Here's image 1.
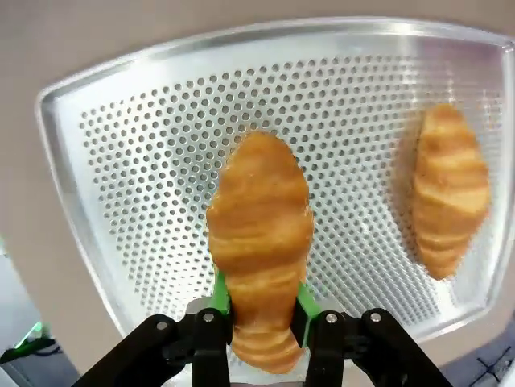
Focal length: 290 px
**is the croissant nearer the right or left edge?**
right

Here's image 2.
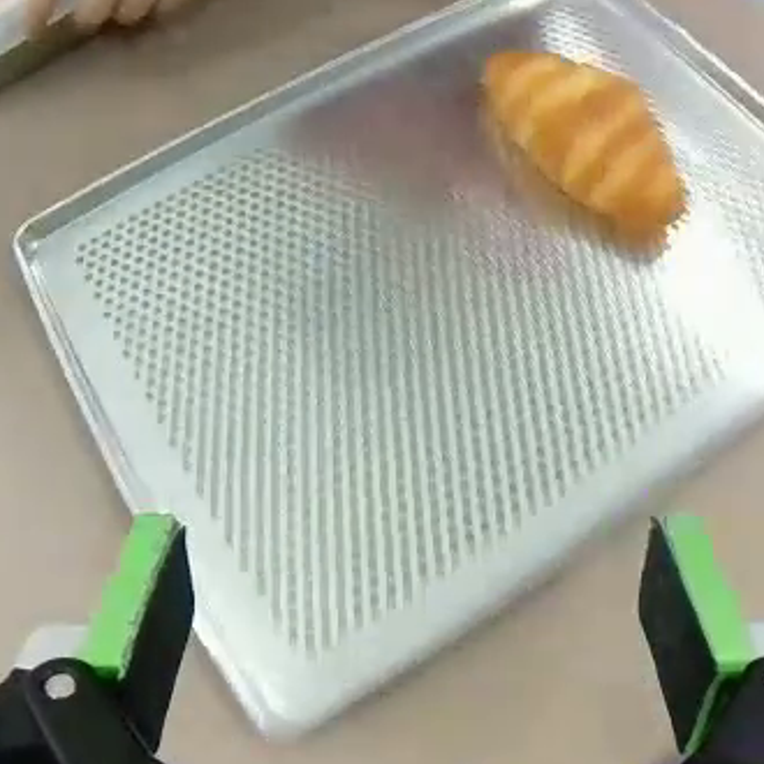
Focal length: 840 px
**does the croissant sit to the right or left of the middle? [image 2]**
right

